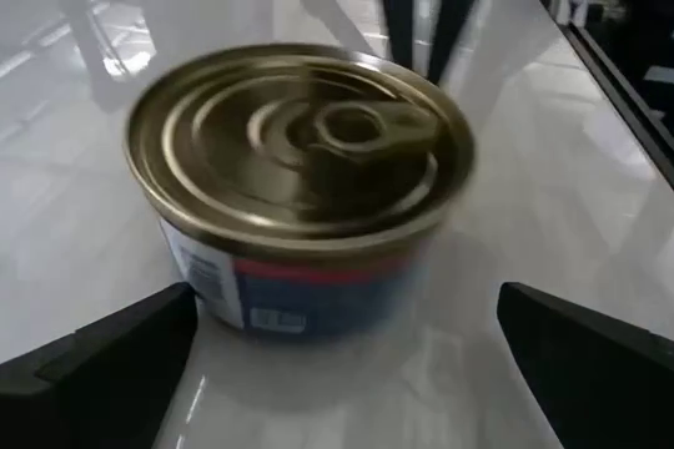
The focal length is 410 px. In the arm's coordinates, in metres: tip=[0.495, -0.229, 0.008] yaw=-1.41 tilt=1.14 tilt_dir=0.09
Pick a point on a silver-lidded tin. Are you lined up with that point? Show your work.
Silver-lidded tin: at (300, 145)
Where the gripper would land if lowered vertically: (350, 299)
Gap right in the picture ≈ -0.018 m
Gap up in the picture ≈ 0.016 m
Picture right, in the arm's axes = (cos(yaw), sin(yaw)) = (cos(-1.41), sin(-1.41)) = (0.160, -0.987)
Picture up, in the arm's axes = (-sin(yaw), cos(yaw)) = (0.987, 0.160)
Move = gap right × picture right + gap up × picture up = -0.018 × (0.160, -0.987) + 0.016 × (0.987, 0.160) = (0.013, 0.020) m
New position = tip + move = (0.495, -0.229) + (0.013, 0.020) = (0.508, -0.209) m
Distance to move = √(0.013² + 0.020²) = 0.024 m
Lined up (within 0.02 m)? 0.024 ≥ 0.02, so no
